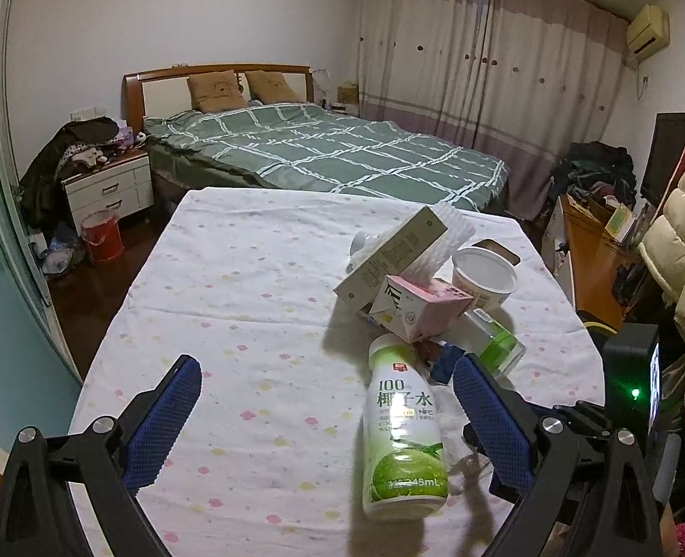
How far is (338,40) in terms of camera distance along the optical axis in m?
2.756

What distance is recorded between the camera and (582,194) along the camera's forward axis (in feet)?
5.343

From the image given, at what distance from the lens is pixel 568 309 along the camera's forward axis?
1.272ft

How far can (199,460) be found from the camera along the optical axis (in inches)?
7.12

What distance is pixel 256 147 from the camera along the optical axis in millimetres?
1435

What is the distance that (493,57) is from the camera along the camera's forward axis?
2.178 metres

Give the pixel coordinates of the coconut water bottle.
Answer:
(403, 442)

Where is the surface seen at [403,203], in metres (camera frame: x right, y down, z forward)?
(0.110, -0.133, 0.539)

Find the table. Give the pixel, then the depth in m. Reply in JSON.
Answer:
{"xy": [225, 295], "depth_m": 0.326}

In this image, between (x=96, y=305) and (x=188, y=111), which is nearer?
(x=96, y=305)

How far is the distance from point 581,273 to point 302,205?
101.7cm

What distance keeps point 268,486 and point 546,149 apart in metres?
3.222

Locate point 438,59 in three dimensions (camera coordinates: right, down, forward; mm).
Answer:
(1015, -2218, 2491)

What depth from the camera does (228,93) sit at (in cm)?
197.3

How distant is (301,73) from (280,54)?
1.044ft

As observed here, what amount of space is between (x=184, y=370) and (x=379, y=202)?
47.9 cm

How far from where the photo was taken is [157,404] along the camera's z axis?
7.4 centimetres

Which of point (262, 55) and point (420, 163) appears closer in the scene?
point (420, 163)

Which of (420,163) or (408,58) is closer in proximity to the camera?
(420,163)
